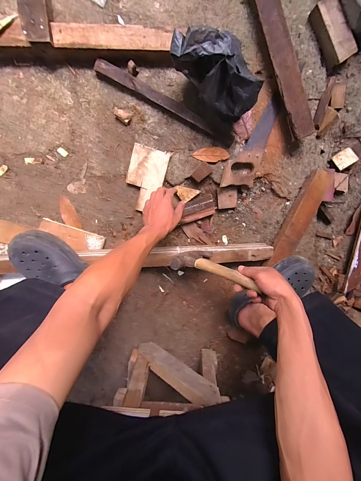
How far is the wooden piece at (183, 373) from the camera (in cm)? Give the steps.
Edges: (138, 345), (220, 403)
Physical size ≈ 27.8 cm
Size in the image = sqrt((220 - 138)^2 + (403 - 345)^2) = 100 px
Focal length ≈ 220 px
Distance from the camera = focal length * physical size / size in the image = 220 * 27.8 / 100 = 61.2 cm
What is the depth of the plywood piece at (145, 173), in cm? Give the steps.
Edges: (153, 148), (136, 210)
Physical size ≈ 18.2 cm
Size in the image = sqrt((153 - 136)^2 + (210 - 148)^2) = 64 px
Distance from the camera = focal length * physical size / size in the image = 220 * 18.2 / 64 = 62.6 cm
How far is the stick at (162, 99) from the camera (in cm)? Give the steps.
Edges: (95, 62), (233, 141)
Physical size ≈ 43.0 cm
Size in the image = sqrt((233 - 95)^2 + (141 - 62)^2) = 159 px
Distance from the camera = focal length * physical size / size in the image = 220 * 43.0 / 159 = 59.5 cm
